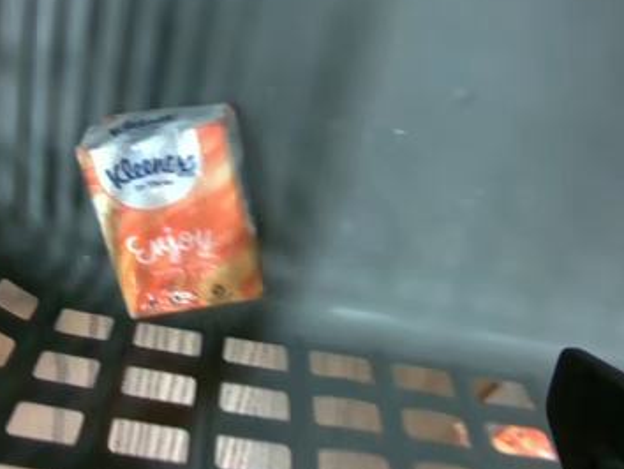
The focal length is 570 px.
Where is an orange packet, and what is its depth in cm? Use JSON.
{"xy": [159, 157], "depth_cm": 19.3}
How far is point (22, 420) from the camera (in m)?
0.18
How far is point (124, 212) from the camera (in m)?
0.20
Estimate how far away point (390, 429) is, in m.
0.22
